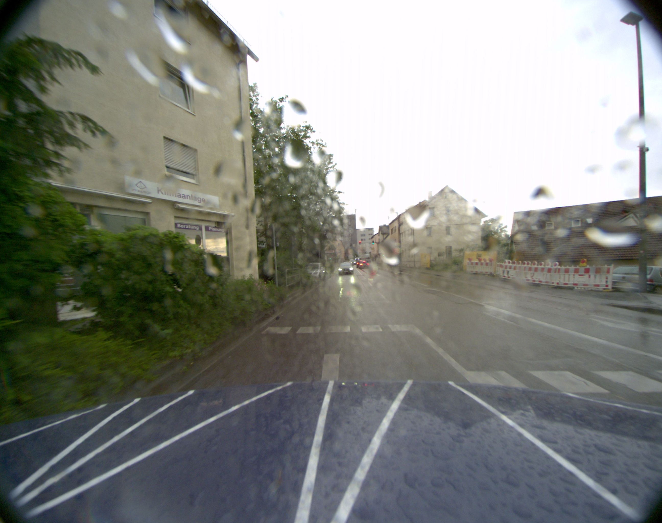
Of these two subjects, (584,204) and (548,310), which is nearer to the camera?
(548,310)

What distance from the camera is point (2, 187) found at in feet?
5.92

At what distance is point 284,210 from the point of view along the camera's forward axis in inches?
711

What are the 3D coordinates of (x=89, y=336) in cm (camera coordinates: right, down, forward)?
(-357, 106, 342)

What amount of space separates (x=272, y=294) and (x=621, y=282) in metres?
14.2

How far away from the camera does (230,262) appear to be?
33.5 ft

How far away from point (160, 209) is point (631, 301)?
1580cm

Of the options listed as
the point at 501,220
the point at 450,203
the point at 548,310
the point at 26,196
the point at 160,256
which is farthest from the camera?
the point at 501,220

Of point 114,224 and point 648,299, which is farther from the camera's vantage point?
point 648,299

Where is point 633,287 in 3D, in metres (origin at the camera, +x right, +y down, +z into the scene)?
(12.08, 0.94, 9.33)

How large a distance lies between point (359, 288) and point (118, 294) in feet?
40.0

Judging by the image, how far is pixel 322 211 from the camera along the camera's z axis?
74.9 ft

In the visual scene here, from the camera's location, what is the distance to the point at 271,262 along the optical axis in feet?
48.9

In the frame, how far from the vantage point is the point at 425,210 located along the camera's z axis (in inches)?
1330

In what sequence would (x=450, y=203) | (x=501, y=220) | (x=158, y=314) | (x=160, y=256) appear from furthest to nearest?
(x=501, y=220) → (x=450, y=203) → (x=160, y=256) → (x=158, y=314)

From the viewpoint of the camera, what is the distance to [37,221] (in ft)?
11.6

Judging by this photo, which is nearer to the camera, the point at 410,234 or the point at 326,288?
the point at 326,288

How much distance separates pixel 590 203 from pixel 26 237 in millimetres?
54993

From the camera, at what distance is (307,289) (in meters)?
13.5

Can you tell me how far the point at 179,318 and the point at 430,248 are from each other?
34.9m

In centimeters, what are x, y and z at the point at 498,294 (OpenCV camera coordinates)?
(1300, 237, 1813)

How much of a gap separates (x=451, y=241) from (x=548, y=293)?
25.3 meters

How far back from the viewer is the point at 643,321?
19.5 feet
